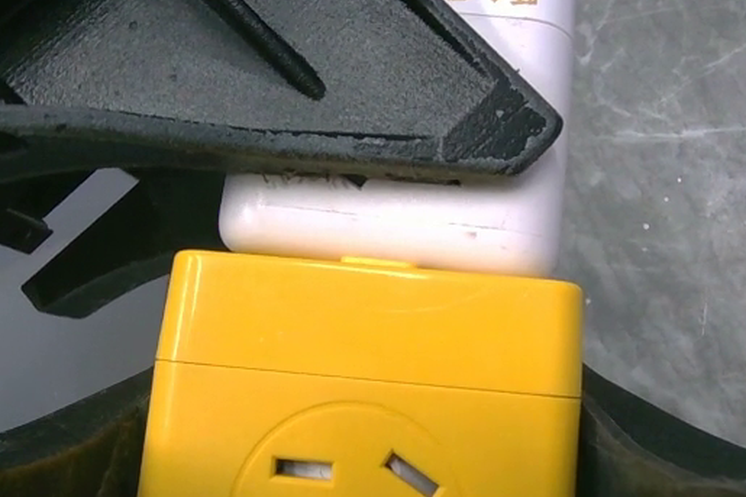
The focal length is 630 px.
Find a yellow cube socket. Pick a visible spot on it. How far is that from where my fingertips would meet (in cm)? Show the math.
Where the fingertips would meet: pixel (381, 338), depth ≈ 14.9 cm
Yellow cube socket: pixel (361, 451), depth ≈ 8.7 cm
Ahead = object depth − fingertip depth = 8.7 − 14.9 = -6.2 cm
Right of the fingertips ≈ 0.0 cm
Down from the fingertips ≈ 0.8 cm
Distance = √(ahead² + right² + down²) = √((-6.2)² + 0.0² + 0.8²) = 6.3 cm
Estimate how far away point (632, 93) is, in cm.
31.0
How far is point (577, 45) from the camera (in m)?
0.33
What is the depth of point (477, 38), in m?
0.09
